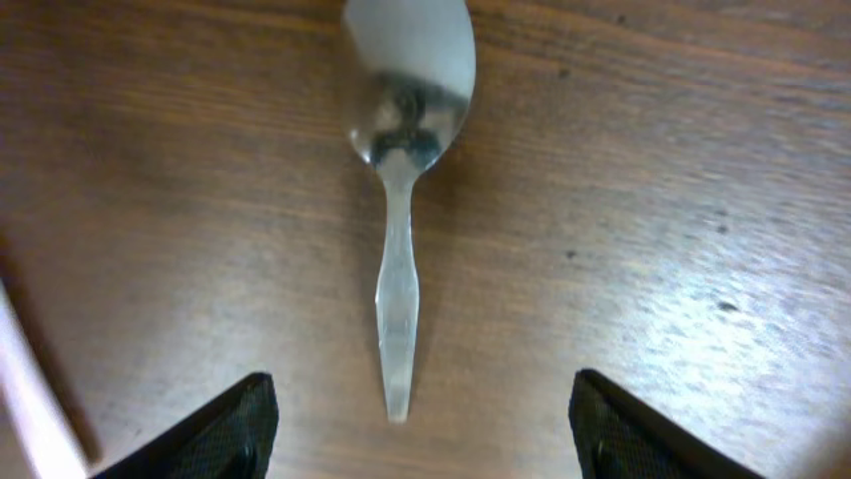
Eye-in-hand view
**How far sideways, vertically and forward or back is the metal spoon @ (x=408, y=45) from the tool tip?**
0.003 m left, 0.069 m up, 0.021 m forward

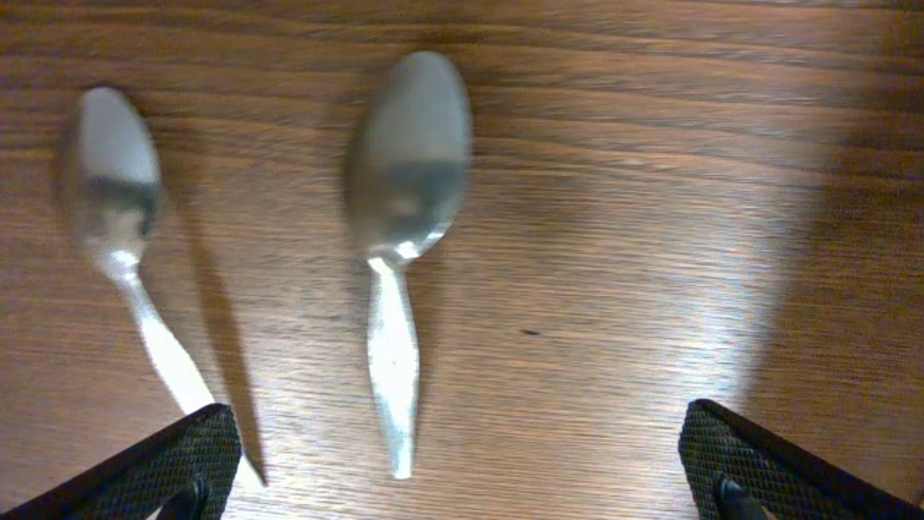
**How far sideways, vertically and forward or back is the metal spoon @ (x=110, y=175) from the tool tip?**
0.086 m left, 0.041 m up, 0.040 m forward

